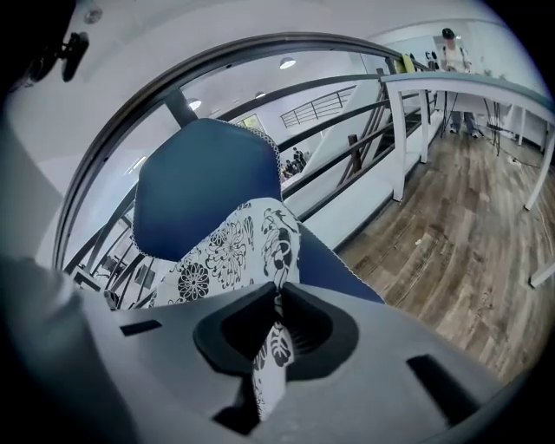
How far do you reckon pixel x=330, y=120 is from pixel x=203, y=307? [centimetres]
55.8cm
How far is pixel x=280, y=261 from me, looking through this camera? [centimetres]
11.3cm
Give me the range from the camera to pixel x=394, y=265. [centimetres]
40.9cm
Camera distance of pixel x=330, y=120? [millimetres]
378mm
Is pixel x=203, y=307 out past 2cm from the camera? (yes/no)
Yes
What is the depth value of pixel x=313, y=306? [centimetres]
6.7cm
